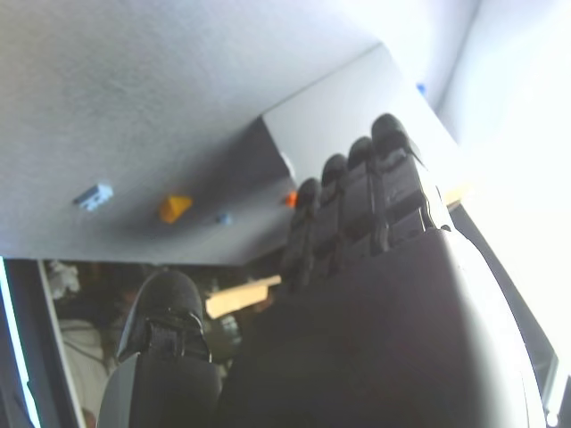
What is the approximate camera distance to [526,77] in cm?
29.9

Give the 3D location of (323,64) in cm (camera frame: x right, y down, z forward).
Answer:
(1.7, -15.6, 28.1)

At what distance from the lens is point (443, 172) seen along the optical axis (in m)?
0.251

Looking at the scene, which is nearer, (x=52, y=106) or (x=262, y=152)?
(x=52, y=106)

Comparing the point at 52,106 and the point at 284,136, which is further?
the point at 284,136

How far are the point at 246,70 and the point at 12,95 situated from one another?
0.159 meters

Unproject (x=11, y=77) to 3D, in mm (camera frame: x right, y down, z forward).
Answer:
(-176, -90, 169)

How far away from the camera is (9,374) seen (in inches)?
17.83

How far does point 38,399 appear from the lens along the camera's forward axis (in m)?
0.473

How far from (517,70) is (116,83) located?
0.378 m

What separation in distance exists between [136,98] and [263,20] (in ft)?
0.368

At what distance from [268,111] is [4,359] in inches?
22.81

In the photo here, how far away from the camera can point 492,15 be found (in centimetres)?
29.5

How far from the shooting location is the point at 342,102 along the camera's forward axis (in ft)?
0.942

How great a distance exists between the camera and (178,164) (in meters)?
0.324

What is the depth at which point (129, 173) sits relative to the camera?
0.301 metres

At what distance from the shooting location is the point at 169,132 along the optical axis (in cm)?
27.2

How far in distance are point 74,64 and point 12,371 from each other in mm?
548

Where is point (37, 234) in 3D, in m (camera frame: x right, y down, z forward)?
(-0.300, 0.007, 0.323)

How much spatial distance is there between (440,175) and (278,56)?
0.170m
